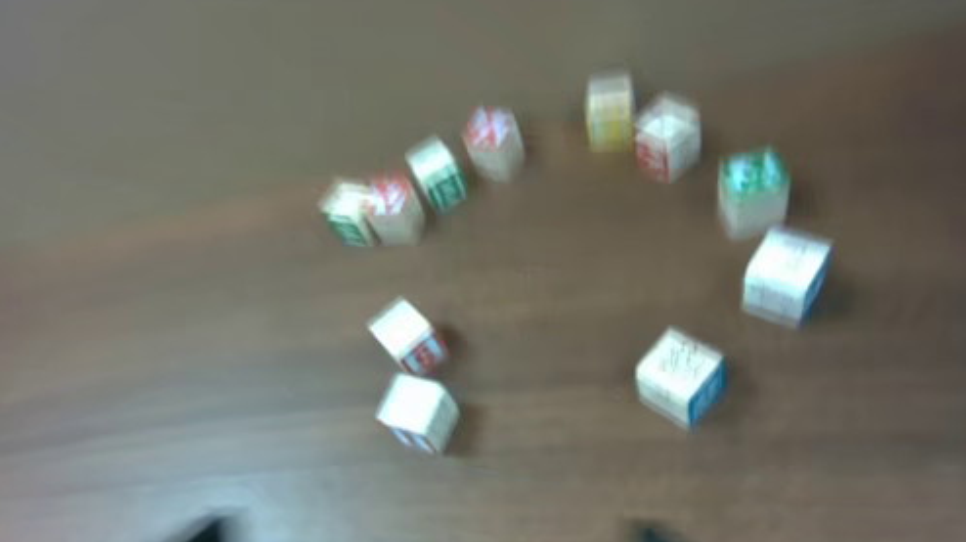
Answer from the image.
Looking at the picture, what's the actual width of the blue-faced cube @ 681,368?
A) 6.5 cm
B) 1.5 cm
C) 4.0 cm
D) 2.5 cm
C
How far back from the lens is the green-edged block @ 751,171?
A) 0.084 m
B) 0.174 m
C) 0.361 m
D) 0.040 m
C
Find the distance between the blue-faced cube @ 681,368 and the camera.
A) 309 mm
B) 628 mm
A
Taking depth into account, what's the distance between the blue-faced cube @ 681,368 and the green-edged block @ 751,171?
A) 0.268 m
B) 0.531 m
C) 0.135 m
C
